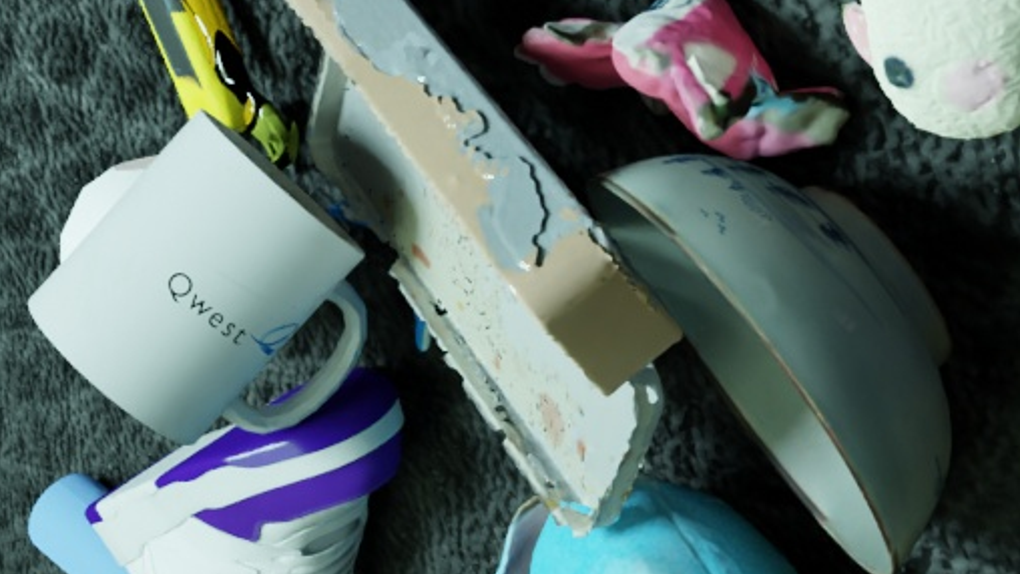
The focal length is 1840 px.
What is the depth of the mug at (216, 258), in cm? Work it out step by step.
Opposite edges: (290, 179), (97, 390)
Physical span: about 10.9 cm
Apparent span = sqrt((290 - 97)^2 + (390 - 179)^2) = 286 px
Depth = focal length * physical span / apparent span = 1840 * 10.9 / 286 = 70.1 cm
